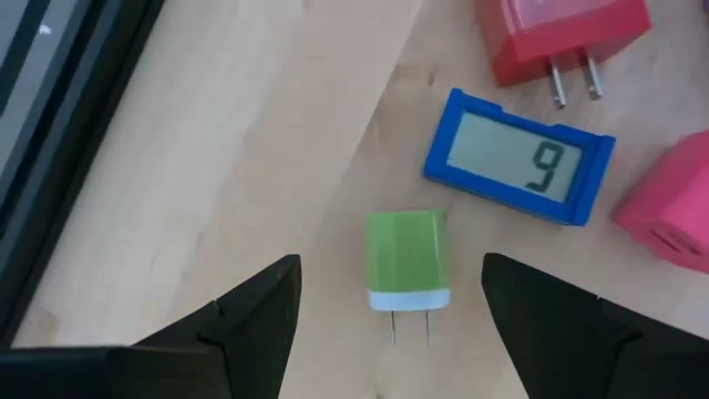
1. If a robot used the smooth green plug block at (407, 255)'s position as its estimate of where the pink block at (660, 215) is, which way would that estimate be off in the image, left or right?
left
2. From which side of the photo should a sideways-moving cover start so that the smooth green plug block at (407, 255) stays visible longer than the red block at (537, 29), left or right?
right
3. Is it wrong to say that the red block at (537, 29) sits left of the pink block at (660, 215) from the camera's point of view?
no
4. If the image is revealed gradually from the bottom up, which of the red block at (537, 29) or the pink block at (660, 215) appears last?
the red block
